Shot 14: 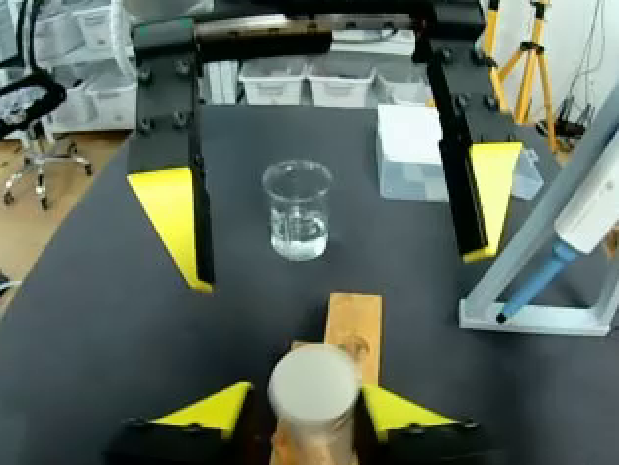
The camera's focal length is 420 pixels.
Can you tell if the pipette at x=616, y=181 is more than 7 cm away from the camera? yes
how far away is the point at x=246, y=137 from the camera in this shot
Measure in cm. 61.5 cm
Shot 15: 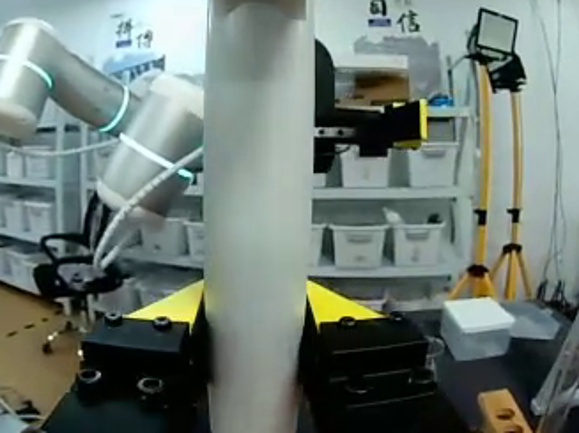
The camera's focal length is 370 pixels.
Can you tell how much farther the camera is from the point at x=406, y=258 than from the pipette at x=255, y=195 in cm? 185.1 cm
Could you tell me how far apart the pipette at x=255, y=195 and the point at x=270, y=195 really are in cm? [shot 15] 0.3 cm
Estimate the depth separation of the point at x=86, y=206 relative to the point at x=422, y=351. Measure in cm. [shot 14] 15.3 cm
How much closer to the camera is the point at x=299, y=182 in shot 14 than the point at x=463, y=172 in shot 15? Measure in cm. 163.8 cm
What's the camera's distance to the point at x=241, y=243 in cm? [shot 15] 8.0 cm
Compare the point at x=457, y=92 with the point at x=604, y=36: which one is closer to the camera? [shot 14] the point at x=457, y=92
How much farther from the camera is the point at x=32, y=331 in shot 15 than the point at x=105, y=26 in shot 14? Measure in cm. 25.2 cm
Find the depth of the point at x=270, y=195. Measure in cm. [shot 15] 7.8 cm
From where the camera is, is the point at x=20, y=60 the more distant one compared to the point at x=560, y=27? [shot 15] no
